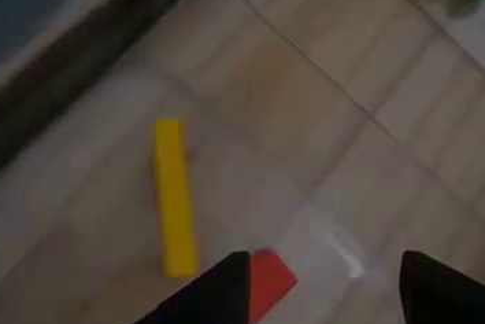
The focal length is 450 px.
Prompt: Suppose the long yellow block at (171, 195) stays put and the red block at (269, 284) is blown away from it. Would the red block at (269, 284) drift to the right in the photo?
Options: no | yes
Response: yes

Prompt: Going sideways from the right border of the picture to the red block at (269, 284), would the path cross the long yellow block at (171, 195)'s horizontal position?
Options: no | yes
Response: no

Prompt: When handing tools across in bottom-to-top image order, which of the long yellow block at (171, 195) or the red block at (269, 284) passes over first?
Options: the red block | the long yellow block
Response: the red block

